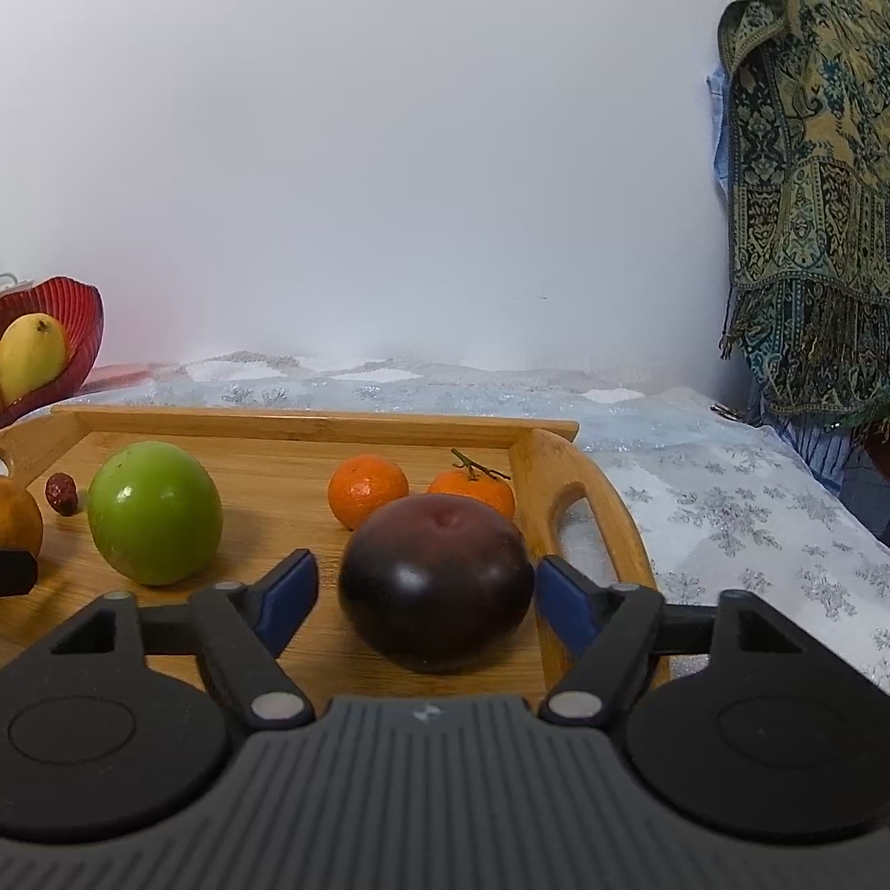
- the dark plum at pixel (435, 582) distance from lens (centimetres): 13.6
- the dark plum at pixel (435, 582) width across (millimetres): 57
